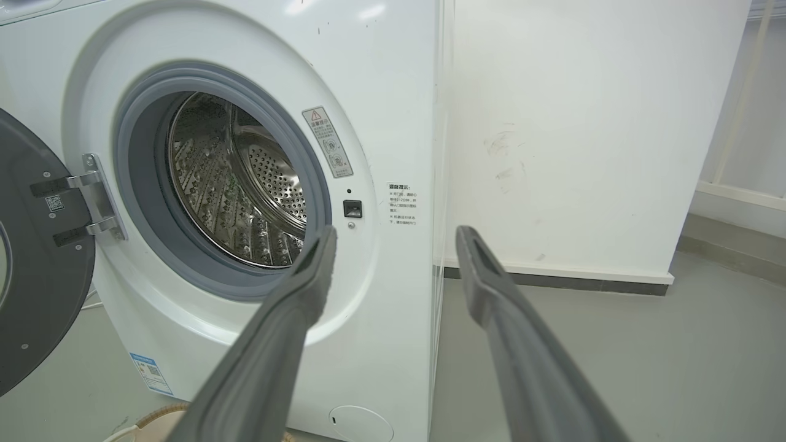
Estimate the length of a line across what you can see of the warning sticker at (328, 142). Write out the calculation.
Real size ≈ 8.2 cm
Edges: (312, 108), (345, 175)
Size in pixels = √((345 - 312)² + (175 - 108)²) = 75 px
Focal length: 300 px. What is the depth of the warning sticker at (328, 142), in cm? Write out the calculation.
Distance = focal length × real size / size in pixels = 300 × 8.2 / 75 = 32.8 cm
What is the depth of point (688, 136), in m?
0.735
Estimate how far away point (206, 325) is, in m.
0.516
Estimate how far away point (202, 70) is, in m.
0.342
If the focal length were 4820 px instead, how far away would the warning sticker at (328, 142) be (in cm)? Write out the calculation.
Distance = focal length × real size / size in pixels = 4820 × 8.2 / 75 = 527.0 cm
